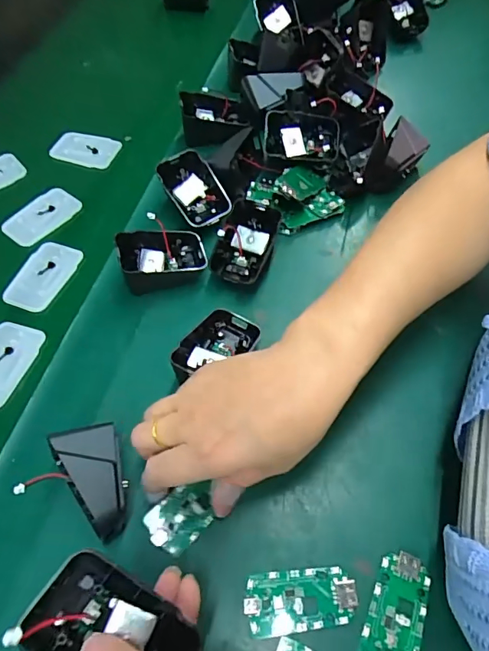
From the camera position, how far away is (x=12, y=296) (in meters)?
0.376

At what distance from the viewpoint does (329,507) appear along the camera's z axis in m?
0.286

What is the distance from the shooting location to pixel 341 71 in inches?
18.05

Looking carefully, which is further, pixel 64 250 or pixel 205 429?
pixel 64 250

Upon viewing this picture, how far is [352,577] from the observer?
26.2cm

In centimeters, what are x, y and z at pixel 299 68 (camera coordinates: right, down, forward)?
(5.8, -26.9, 46.8)

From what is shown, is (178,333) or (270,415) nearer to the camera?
(270,415)

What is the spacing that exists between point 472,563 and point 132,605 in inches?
6.02

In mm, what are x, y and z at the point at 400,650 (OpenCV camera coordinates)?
(86, 179, 243)

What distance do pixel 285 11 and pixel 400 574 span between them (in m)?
0.575

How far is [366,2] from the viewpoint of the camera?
19.78 inches

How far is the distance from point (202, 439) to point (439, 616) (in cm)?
17.0

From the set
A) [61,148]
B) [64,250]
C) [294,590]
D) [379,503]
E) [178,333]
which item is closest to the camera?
[294,590]

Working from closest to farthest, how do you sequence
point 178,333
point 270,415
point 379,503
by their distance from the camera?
point 270,415 → point 379,503 → point 178,333

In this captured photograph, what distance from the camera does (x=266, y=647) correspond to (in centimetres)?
24.6

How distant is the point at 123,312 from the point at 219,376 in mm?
146

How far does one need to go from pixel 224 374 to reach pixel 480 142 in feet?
0.763

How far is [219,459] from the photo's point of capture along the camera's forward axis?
227 millimetres

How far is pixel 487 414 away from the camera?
0.235m

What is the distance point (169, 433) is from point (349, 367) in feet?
0.346

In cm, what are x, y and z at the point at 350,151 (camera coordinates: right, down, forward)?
(10.4, -17.0, 43.4)

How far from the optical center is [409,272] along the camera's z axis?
0.864 ft

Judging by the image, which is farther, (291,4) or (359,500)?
(291,4)
